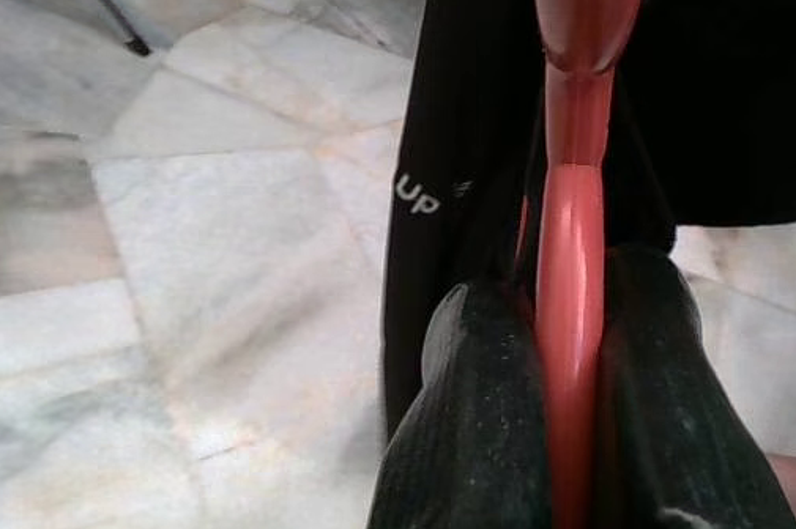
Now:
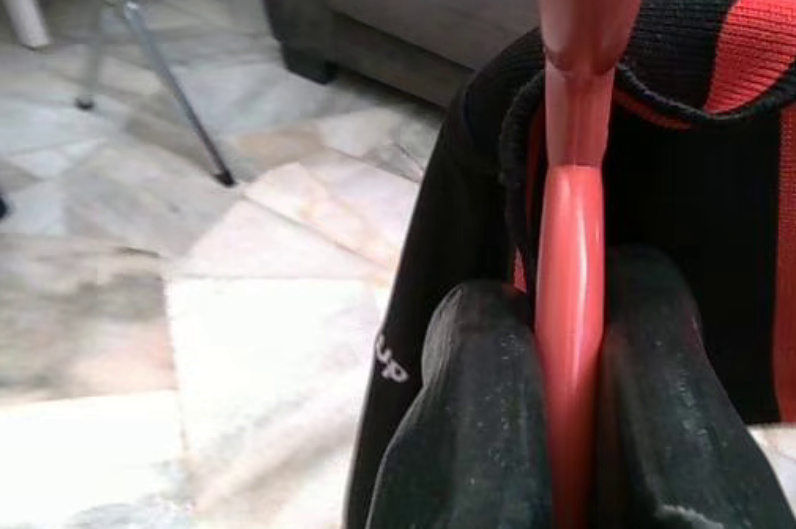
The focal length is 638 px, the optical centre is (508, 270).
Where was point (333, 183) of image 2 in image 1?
[261, 45]
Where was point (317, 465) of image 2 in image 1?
[282, 337]
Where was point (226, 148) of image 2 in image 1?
[133, 12]
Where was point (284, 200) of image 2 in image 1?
[209, 68]
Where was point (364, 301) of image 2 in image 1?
[311, 170]
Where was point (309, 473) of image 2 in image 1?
[275, 345]
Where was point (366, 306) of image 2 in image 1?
[313, 175]
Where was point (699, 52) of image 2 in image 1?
moved
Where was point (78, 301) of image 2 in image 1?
[0, 193]
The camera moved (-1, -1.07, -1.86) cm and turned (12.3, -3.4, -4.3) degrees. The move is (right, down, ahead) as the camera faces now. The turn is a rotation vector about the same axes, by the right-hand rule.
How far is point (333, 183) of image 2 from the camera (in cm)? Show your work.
Match in image 1: (261, 45)
Lens distortion: small
Without the rotation = (261, 45) rotated by (-12.3, 3.4, 4.3) degrees = (326, 178)
Parallax in x = 326 - 333 = -7 px, too small to triangulate
Depth by eye ≈ 127.1 cm
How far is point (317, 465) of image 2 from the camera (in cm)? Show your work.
Match in image 1: (282, 337)
Lens distortion: small
Without the rotation = (282, 337) rotated by (-12.3, 3.4, 4.3) degrees = (305, 461)
Parallax in x = 305 - 317 = -12 px
Pixels from centre = 305 - 508 = -203 px
Depth = (focal length × move right - pixels from centre × move ahead) / parallax = (638 × (-1) - (-203) × (-1.86)) / (-12) = (-638 - 377.58) / (-12) = -1015.58 / (-12) = 84.6 cm
